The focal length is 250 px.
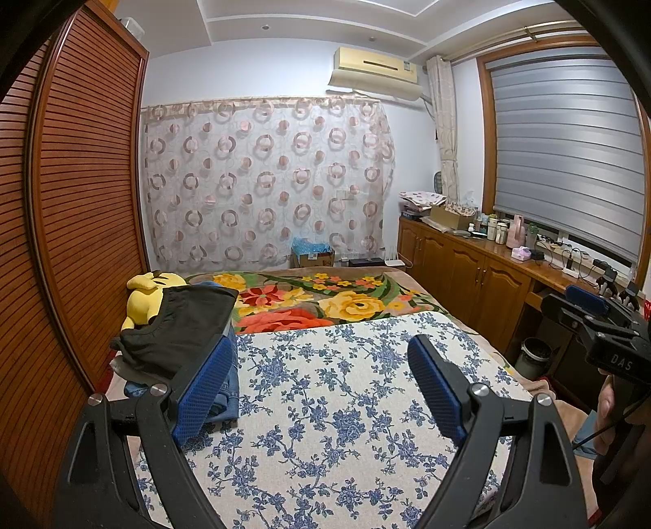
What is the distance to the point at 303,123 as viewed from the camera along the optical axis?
195.4cm

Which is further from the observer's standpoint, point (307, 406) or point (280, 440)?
point (307, 406)

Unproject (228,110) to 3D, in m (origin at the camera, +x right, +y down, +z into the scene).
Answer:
(-0.796, -1.455, 1.779)

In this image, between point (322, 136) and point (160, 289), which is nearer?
point (160, 289)

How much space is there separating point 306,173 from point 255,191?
0.47 m

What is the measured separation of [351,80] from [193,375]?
8.031 feet

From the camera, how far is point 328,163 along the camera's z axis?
2107 millimetres

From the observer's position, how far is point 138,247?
3.377ft

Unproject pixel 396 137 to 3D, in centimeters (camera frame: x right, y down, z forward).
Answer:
(76.2, -134.2, 212.2)

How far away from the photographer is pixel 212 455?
253mm

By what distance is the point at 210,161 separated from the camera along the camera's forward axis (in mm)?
1907

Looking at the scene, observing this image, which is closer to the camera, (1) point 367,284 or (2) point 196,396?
(2) point 196,396

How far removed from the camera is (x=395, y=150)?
216.4 centimetres

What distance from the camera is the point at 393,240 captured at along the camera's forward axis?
243.8 cm

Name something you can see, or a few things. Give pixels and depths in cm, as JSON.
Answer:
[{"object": "yellow plush toy", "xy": [147, 293], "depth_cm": 87.5}]

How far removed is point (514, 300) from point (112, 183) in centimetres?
208.1

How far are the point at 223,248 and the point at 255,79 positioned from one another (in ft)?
5.36

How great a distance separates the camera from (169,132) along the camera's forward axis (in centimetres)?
172.0
